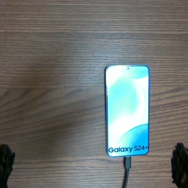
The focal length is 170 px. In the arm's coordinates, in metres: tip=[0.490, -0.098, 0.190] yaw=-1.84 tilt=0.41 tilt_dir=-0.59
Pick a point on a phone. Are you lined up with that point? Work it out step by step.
Phone: at (127, 110)
Spot straight below the gripper: (77, 106)
Error right in the image ~ 0.084 m
Error up in the image ~ -0.008 m
Image right, in the arm's axes = (cos(yaw), sin(yaw)) = (cos(-1.84), sin(-1.84)) = (-0.266, -0.964)
Image up, in the arm's axes = (-sin(yaw), cos(yaw)) = (0.964, -0.266)
Move = error right * image right + error up * image up = 0.084 * (-0.266, -0.964) + (-0.008) * (0.964, -0.266) = (-0.030, -0.079) m
Goal = tip + move = (0.490, -0.098) + (-0.030, -0.079) = (0.460, -0.177) m
Length of the move = sqrt((-0.030)**2 + (-0.079)**2) = 0.085 m
Lined up (within 0.02 m)? 0.085 >= 0.02, so no
